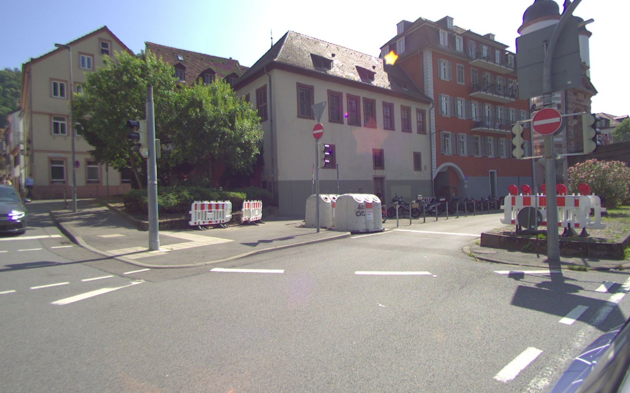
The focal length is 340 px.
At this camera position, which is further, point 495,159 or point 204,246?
point 495,159

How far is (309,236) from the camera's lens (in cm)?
1132

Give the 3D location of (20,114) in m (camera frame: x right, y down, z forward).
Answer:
(-34.71, -9.27, 39.81)

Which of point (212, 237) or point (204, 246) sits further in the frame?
point (212, 237)

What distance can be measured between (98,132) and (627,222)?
73.2ft

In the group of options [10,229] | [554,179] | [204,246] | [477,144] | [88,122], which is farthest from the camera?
[554,179]

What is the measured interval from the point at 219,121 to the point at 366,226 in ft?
27.7

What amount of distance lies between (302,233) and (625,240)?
28.3 feet

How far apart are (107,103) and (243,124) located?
6.27 metres

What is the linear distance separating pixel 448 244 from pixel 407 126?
22.4 meters

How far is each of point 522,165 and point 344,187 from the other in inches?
1132

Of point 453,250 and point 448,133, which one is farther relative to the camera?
point 448,133

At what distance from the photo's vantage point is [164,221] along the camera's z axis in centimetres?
1268

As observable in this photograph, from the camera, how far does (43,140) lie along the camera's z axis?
2613 cm

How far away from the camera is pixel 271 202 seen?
22736mm

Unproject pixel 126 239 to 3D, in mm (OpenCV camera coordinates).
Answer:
(-5573, 1225, 10127)

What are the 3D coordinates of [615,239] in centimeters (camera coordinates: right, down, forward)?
(702, 97, 817)

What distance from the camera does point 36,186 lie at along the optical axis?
25.8 meters

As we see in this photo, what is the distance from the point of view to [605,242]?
8127 mm

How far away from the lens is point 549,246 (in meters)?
8.68

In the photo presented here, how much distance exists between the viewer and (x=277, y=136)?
72.4 ft

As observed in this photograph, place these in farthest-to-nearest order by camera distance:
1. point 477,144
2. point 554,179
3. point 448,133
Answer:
1. point 554,179
2. point 477,144
3. point 448,133

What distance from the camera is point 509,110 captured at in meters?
41.2
